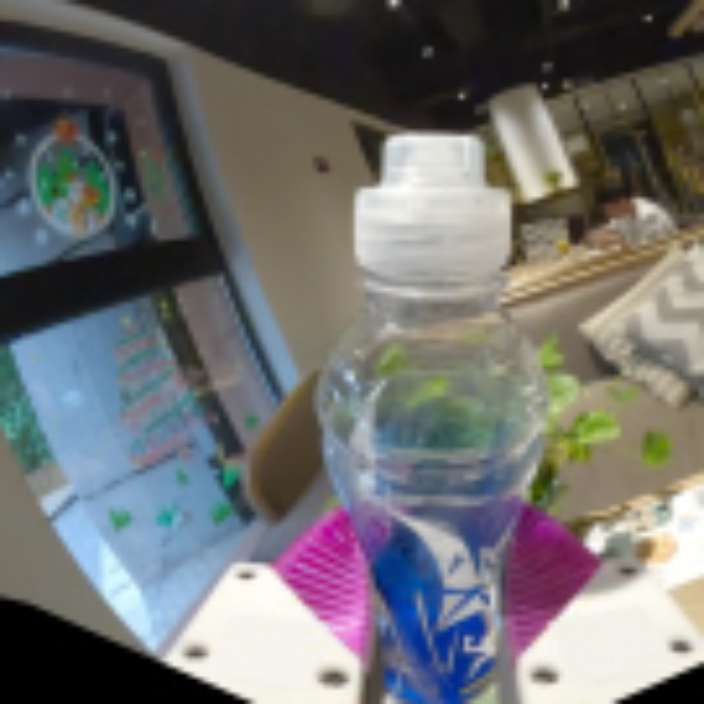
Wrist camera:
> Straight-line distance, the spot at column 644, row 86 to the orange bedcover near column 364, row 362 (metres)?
I can't tell, because I don't see any orange bedcover.
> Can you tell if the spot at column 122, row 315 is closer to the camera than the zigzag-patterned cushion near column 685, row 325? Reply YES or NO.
NO
